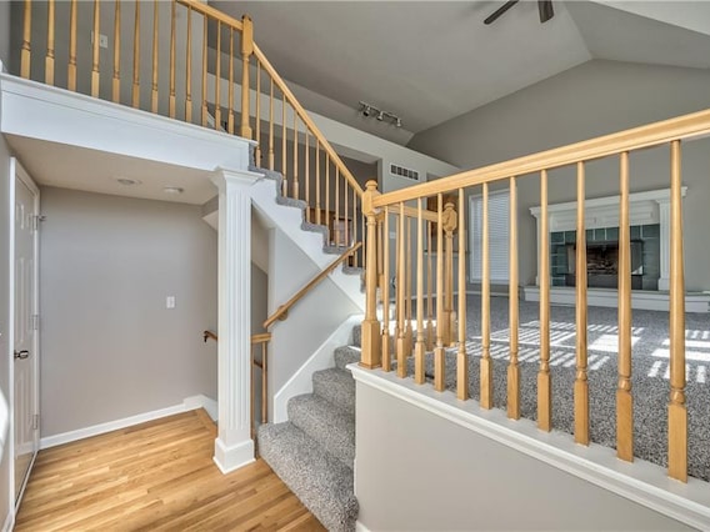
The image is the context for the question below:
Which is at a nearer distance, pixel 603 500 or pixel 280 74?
pixel 603 500

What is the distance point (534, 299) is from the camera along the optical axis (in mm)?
5354

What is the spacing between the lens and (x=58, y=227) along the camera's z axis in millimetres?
2631

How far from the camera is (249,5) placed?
12.5 feet

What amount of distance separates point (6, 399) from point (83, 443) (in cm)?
128

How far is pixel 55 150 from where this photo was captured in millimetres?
1840

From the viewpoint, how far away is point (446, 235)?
1.96 metres

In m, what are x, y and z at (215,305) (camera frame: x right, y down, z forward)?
(-1.48, 0.42, 3.42)

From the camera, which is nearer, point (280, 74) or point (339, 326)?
point (339, 326)

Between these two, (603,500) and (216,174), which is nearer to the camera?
(603,500)

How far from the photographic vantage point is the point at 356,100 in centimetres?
582

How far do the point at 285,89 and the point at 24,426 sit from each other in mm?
3093

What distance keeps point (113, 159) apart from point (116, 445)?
2.23 metres

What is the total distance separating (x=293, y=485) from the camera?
2.03m

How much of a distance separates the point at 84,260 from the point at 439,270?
297 cm

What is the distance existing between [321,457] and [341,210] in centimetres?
475

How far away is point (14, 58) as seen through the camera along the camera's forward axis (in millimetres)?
2311

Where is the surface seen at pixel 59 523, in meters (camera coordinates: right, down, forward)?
(-1.65, 1.44, 1.79)

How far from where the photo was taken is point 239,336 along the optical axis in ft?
7.57

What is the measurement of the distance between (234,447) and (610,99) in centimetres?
635

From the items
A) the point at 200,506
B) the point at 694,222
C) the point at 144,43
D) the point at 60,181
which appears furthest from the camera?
the point at 694,222

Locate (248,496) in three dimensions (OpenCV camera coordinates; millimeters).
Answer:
(-667, 1431, 2019)

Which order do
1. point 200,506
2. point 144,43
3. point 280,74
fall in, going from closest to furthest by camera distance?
point 200,506 → point 144,43 → point 280,74
